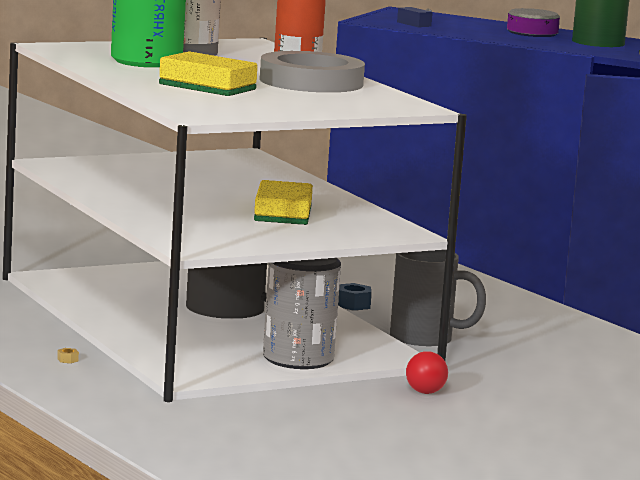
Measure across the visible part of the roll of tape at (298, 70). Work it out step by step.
Physical size ≈ 10.9 cm
Opposite edges: (260, 68), (363, 74)
Size in pixels = √((363 − 260)² + (74 − 68)²) = 103 px
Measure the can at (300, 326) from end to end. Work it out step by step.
Physical size ≈ 11.3 cm
Opposite edges: (297, 368), (305, 260)
Size in pixels = √((305 − 297)² + (368 − 260)²) = 108 px
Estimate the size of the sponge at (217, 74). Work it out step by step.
Physical size ≈ 10.0 cm
Opposite edges: (160, 65), (256, 81)
Size in pixels = √((256 − 160)² + (81 − 65)²) = 97 px
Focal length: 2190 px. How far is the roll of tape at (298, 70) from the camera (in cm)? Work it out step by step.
Distance = focal length × physical size / size in pixels = 2190 × 10.9 / 103 = 231.8 cm
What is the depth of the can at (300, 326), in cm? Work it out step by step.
Distance = focal length × physical size / size in pixels = 2190 × 11.3 / 108 = 229.1 cm
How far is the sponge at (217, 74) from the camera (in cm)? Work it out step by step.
Distance = focal length × physical size / size in pixels = 2190 × 10.0 / 97 = 225.8 cm
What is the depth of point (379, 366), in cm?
226.4
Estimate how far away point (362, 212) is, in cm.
234.7
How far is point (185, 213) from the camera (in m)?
2.29
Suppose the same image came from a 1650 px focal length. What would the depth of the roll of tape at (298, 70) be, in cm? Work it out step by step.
Distance = focal length × physical size / size in pixels = 1650 × 10.9 / 103 = 174.6 cm
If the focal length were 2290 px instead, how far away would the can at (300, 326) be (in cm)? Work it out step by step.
Distance = focal length × physical size / size in pixels = 2290 × 11.3 / 108 = 239.6 cm
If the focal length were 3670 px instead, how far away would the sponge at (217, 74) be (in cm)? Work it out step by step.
Distance = focal length × physical size / size in pixels = 3670 × 10.0 / 97 = 378.4 cm
